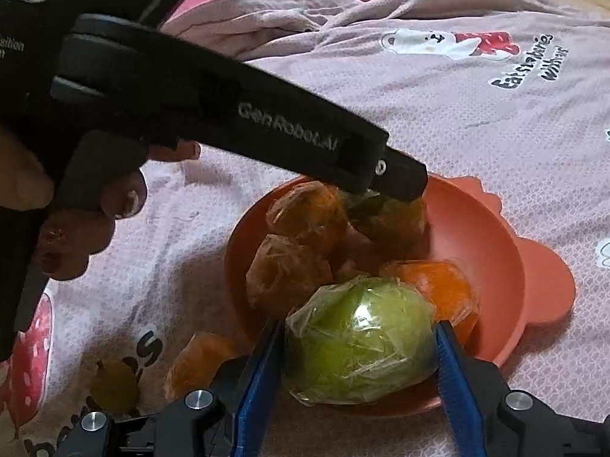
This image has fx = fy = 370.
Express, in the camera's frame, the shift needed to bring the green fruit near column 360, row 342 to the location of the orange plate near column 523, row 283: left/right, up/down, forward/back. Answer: right 6.7 centimetres, then up 1.0 centimetres, then forward 4.2 centimetres
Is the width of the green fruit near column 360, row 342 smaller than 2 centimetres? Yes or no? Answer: no
